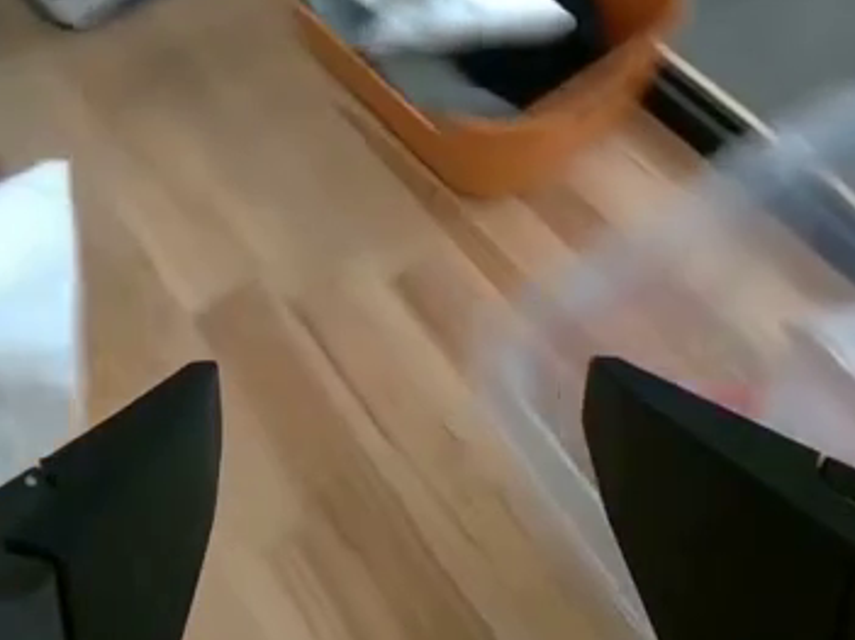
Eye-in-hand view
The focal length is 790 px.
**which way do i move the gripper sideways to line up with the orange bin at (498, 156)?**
right

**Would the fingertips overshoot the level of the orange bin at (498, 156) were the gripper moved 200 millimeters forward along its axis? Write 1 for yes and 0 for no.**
0

